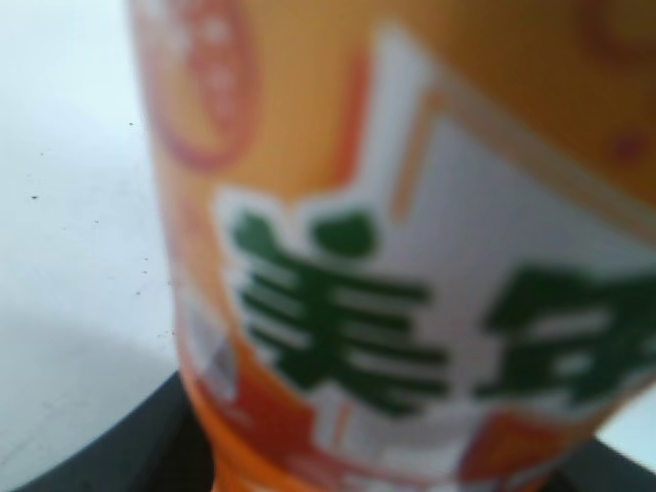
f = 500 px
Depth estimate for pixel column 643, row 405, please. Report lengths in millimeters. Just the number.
186
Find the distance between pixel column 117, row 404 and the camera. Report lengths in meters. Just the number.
0.169
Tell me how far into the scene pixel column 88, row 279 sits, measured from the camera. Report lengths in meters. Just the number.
0.202
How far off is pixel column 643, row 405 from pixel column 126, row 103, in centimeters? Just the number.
28.4
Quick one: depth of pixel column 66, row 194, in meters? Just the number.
0.232
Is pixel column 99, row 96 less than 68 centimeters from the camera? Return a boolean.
true
